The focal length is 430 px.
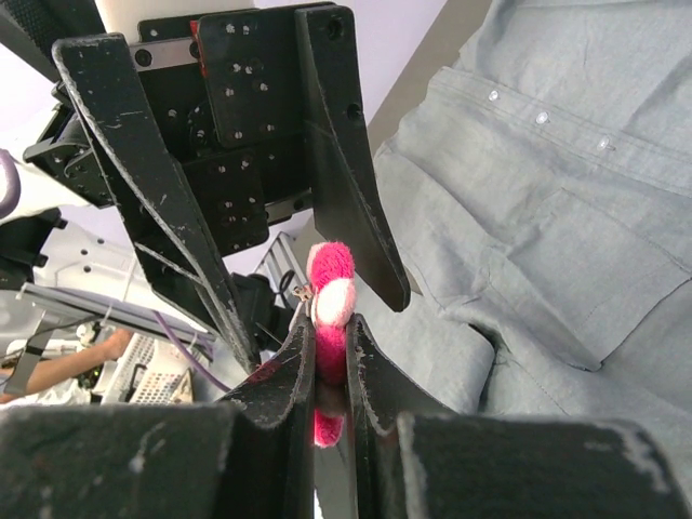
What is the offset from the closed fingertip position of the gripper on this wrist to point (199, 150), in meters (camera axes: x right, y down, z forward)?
(-0.057, -0.067, 0.026)

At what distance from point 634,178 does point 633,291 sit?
9.3 centimetres

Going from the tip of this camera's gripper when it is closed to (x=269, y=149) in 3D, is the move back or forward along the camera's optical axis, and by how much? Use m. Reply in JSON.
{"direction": "forward", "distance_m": 0.040}

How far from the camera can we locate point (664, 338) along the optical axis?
10.48 inches

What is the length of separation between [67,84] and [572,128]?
1.302 feet

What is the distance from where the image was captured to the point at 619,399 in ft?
0.846

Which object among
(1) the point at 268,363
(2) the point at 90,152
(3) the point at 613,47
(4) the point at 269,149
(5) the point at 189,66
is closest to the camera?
(1) the point at 268,363

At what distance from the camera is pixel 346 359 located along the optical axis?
10.0 cm

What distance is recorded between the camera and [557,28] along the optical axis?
453mm

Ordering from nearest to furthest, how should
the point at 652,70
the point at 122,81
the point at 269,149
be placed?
the point at 122,81
the point at 269,149
the point at 652,70

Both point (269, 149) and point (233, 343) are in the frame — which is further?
point (269, 149)

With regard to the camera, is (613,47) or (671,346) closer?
(671,346)

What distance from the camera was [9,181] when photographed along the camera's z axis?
302 millimetres

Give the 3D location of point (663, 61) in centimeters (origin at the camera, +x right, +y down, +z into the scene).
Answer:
(25.8, -16.4, 34.1)

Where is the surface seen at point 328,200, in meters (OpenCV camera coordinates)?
(-0.008, -0.028, 0.191)

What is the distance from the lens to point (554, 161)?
15.02 inches

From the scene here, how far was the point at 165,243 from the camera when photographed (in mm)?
171

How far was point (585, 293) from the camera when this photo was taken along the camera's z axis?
31.7 centimetres

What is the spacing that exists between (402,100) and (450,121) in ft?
0.537

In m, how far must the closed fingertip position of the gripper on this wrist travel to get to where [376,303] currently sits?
0.377

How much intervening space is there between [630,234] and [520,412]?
0.501 ft

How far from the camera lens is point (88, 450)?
0.103ft

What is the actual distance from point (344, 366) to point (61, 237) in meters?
0.465

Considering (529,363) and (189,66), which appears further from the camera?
(529,363)

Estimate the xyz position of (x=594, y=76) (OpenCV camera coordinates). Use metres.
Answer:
(0.232, -0.175, 0.392)

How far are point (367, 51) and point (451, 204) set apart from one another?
41.5 cm

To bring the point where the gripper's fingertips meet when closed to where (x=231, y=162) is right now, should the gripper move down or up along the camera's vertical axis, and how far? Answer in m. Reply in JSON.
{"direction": "up", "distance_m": 0.063}
